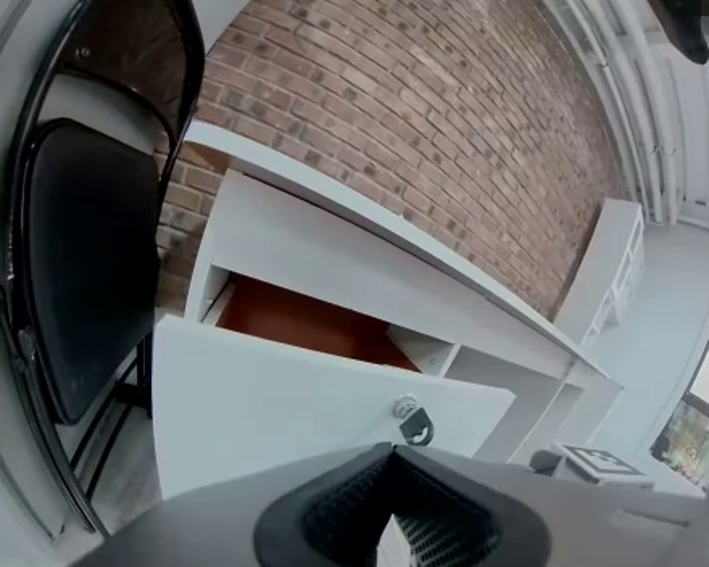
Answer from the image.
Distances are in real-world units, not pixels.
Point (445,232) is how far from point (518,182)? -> 20.0 inches.
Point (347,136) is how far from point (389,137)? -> 5.6 inches.
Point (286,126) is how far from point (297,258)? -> 25.4 inches.
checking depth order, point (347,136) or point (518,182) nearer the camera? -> Point (347,136).
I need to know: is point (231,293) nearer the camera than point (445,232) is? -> Yes.
